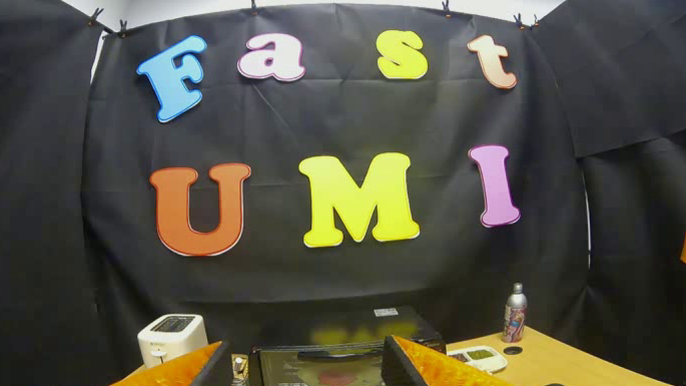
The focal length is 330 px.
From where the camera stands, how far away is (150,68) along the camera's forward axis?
88.6 cm

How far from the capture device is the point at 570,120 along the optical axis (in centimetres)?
94.9

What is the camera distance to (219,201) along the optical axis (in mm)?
850

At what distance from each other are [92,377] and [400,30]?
1.69m

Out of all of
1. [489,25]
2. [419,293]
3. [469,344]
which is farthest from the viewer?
[489,25]

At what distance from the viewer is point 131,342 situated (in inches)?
28.98

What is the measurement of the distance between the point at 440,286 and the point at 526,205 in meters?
0.41

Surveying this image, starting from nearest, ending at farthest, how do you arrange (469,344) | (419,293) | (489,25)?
(469,344) → (419,293) → (489,25)

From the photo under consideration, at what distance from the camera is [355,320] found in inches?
22.35

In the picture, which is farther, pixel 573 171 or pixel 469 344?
pixel 573 171

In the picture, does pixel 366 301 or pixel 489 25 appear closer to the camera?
pixel 366 301

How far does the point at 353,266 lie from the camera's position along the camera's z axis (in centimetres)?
83.8

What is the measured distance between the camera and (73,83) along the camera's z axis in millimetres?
690

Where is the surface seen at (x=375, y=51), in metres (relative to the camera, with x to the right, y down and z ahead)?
(0.123, -0.565, 1.028)

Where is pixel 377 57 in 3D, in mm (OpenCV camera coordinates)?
(128, -535, 1025)

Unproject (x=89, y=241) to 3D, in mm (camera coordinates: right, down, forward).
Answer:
(-757, 158, 731)

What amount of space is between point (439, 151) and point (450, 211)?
8.13 inches

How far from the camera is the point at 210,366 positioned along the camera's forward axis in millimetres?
104

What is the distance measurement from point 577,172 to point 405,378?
1172mm

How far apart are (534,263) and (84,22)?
1.83 metres

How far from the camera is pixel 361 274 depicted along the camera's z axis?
2.739 ft

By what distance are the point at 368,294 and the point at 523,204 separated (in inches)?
23.17
